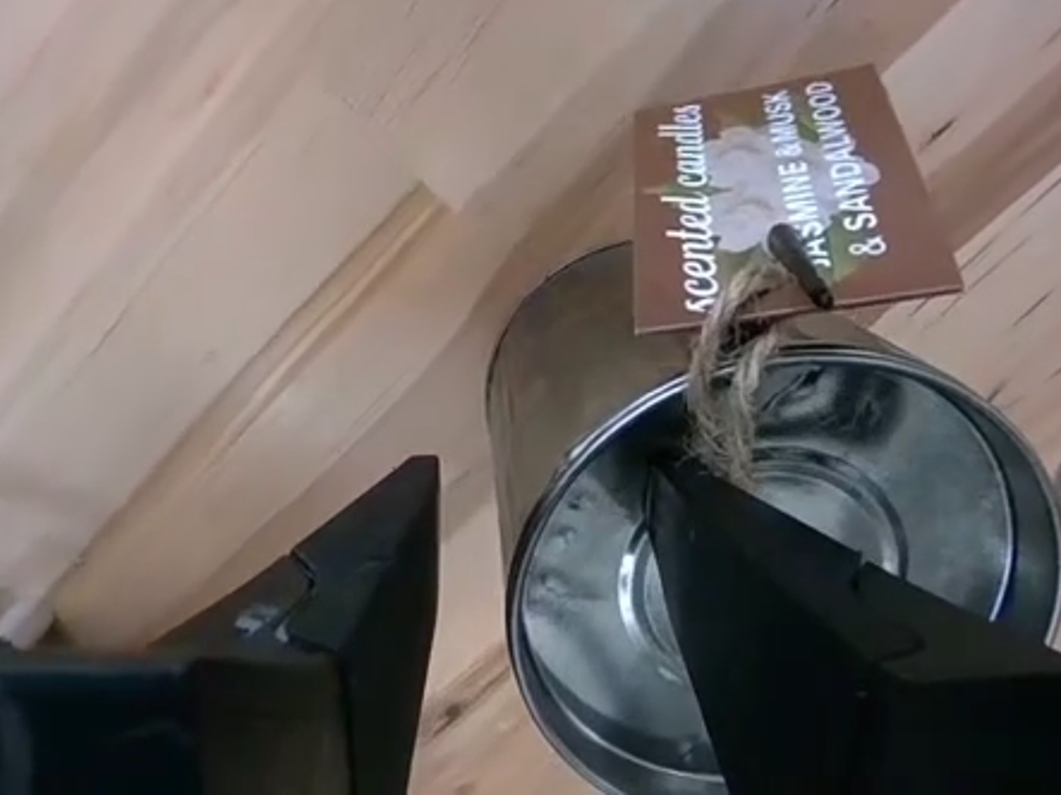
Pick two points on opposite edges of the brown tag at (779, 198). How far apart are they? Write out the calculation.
Actual size ≈ 3.4 cm
Endpoints: (635, 219), (919, 178)
Apparent size = sqrt((919 - 635)^2 + (219 - 178)^2) = 287 px
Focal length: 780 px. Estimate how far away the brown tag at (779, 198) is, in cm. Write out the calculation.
Depth = focal length * actual size / apparent size = 780 * 3.4 / 287 = 9.2 cm
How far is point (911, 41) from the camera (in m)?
0.154
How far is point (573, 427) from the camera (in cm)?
9.8
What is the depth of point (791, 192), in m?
0.096
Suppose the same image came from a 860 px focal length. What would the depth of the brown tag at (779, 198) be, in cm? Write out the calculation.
Depth = focal length * actual size / apparent size = 860 * 3.4 / 287 = 10.2 cm
